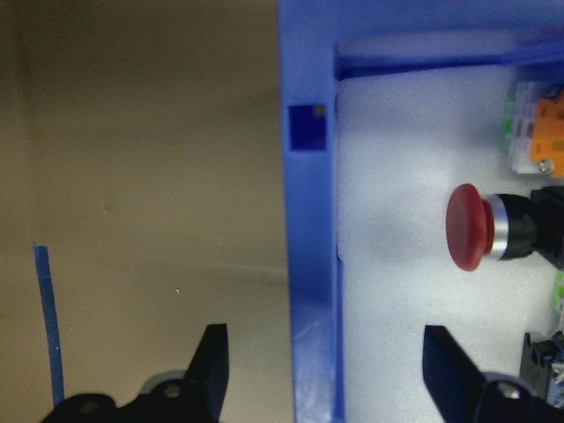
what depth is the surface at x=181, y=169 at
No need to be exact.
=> 0.24 m
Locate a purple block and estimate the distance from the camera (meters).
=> I don't see the purple block anywhere in the frame.
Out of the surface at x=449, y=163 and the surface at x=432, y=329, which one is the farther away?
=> The surface at x=449, y=163
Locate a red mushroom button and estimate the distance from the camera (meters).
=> x=467, y=228, 0.17 m
